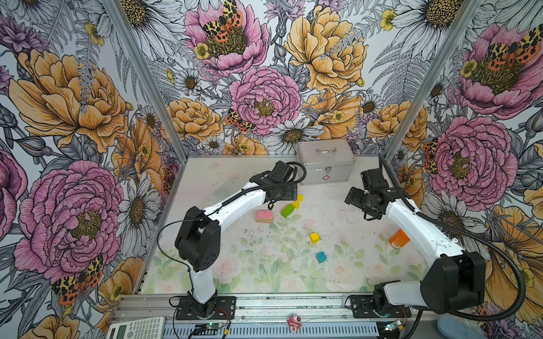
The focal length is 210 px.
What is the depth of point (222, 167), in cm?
119.0
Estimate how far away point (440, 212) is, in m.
0.891
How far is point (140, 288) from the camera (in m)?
0.807
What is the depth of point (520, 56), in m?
0.597
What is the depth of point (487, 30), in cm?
68.9
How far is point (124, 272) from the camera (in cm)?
79.3
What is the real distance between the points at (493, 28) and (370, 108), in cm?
45.7
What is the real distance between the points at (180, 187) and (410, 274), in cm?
110.5
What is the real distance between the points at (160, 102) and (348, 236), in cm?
103.3
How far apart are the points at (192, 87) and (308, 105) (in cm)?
53.9
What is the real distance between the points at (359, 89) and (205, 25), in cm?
68.5
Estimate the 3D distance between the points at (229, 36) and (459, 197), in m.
1.054
